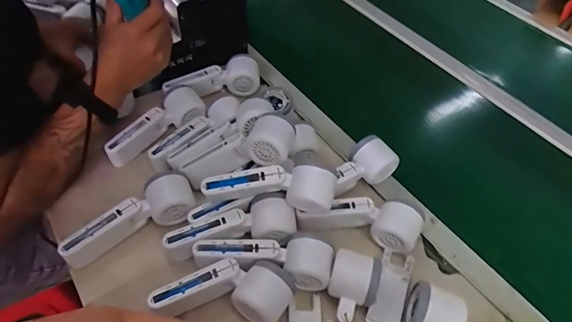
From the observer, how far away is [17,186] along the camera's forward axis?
428 mm

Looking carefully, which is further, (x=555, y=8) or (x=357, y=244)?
(x=555, y=8)

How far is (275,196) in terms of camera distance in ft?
1.653

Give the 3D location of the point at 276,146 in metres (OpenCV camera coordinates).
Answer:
(-0.013, -0.019, 0.490)

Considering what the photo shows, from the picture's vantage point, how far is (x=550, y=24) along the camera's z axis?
919 mm

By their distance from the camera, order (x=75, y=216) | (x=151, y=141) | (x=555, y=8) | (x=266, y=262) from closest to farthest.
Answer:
1. (x=266, y=262)
2. (x=75, y=216)
3. (x=151, y=141)
4. (x=555, y=8)

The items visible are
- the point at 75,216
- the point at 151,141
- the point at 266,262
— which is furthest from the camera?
the point at 151,141

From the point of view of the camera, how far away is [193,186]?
0.536 meters

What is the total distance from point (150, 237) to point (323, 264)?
22.2 cm

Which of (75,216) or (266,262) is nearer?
(266,262)

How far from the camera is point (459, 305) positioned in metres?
0.430

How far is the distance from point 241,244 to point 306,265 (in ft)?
0.266

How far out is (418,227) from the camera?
0.501 metres

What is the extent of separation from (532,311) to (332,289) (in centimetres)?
25.0

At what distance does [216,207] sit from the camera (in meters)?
0.497

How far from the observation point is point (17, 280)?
1.978 ft

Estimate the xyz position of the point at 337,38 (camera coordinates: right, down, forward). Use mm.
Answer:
(131, -309, 970)

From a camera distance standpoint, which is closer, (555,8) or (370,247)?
(370,247)

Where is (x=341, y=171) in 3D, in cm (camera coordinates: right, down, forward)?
(7.8, 1.5, 53.9)

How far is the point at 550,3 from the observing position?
0.911 meters

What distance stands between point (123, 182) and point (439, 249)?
1.455 ft

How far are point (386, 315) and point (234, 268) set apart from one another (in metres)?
0.189

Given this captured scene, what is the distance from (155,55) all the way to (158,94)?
0.145 metres
